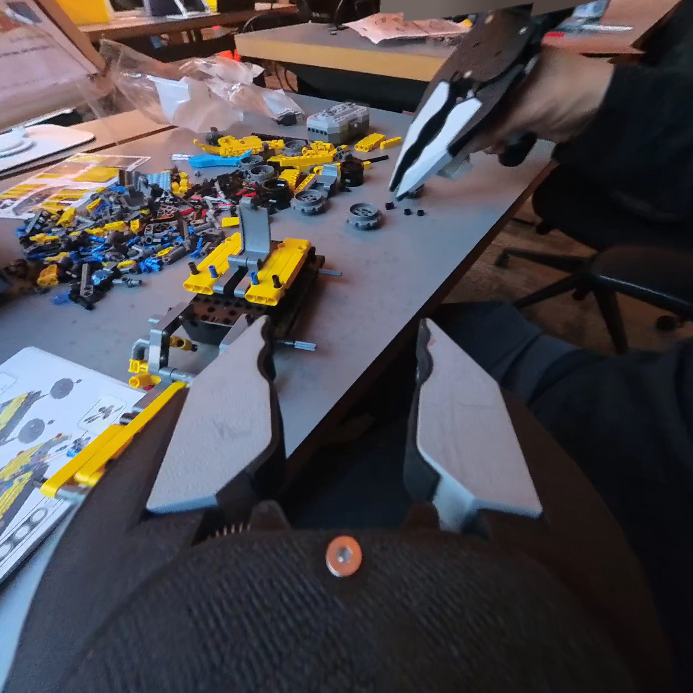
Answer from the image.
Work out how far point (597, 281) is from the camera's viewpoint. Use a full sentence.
Relative to the camera, point (597, 281) sits at a depth of 331 mm.
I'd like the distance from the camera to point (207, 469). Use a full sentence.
Measured from the camera, point (207, 469) is 68 mm away.
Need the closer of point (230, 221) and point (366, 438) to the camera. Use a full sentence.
Checking point (230, 221) against point (366, 438), the one with less depth is point (366, 438).
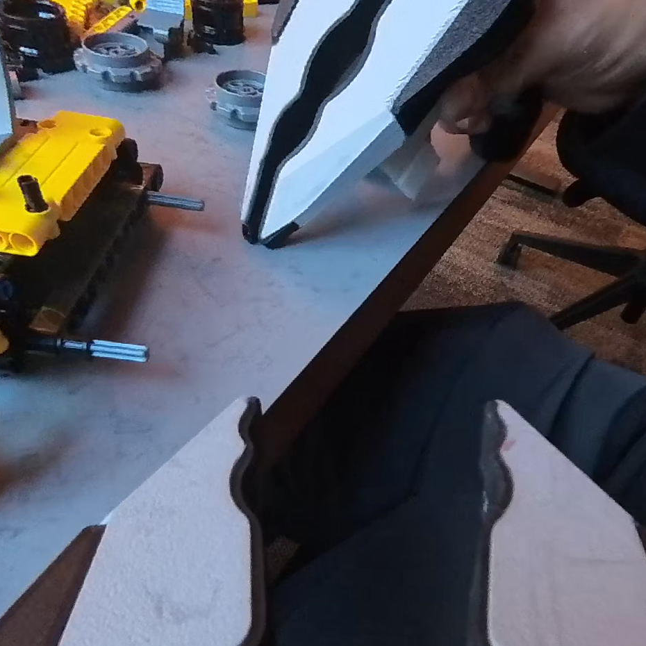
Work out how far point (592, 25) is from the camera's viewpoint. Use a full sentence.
Relative to the camera, point (592, 25) sits at a depth of 229 mm.
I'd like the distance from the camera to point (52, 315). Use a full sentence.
Measured from the camera, point (52, 315) is 167 mm away.
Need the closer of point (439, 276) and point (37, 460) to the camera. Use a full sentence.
Checking point (439, 276) against point (37, 460), the one with less depth is point (37, 460).
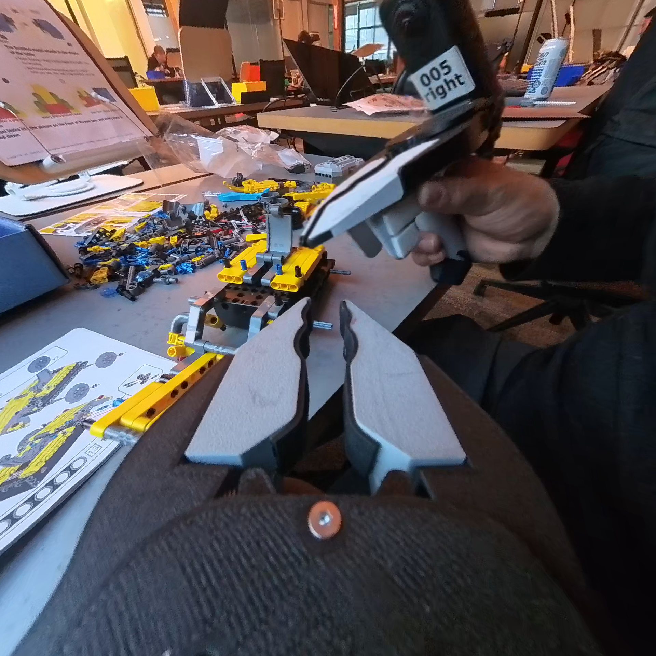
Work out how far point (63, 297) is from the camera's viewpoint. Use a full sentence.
Relative to the camera, point (63, 297) sits at a depth of 270 mm.
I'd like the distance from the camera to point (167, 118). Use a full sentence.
Measured from the camera, point (167, 118) is 482 mm away.
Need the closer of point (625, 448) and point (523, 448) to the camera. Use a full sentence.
Checking point (625, 448) against point (523, 448), the one with less depth is point (625, 448).
